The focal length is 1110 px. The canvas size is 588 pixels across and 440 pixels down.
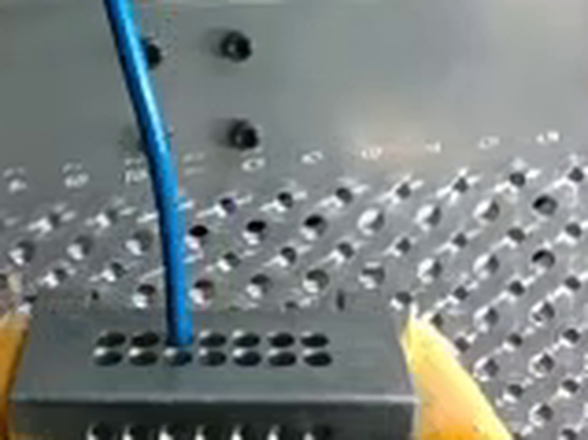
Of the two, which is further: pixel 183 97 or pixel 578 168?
pixel 578 168

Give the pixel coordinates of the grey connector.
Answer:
(212, 412)

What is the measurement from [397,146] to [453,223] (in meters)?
0.035

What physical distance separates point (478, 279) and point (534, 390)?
50mm

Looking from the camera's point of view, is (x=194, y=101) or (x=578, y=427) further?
(x=578, y=427)

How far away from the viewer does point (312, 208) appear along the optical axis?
384 millimetres

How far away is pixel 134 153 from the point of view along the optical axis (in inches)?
14.50

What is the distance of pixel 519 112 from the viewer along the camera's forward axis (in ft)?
1.257

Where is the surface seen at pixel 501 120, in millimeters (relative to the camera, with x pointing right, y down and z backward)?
(70, -34, -383)

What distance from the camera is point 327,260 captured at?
0.390 metres

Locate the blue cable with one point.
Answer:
(127, 35)

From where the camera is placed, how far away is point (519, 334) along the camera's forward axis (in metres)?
0.409

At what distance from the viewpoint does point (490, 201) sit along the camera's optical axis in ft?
1.291

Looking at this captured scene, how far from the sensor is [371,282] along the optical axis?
39.8 cm

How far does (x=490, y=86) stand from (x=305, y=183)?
2.73 inches

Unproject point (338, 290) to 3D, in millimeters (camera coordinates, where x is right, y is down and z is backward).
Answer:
(15, 25, -395)

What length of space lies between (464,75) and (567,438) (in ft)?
0.480

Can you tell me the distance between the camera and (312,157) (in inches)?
14.87
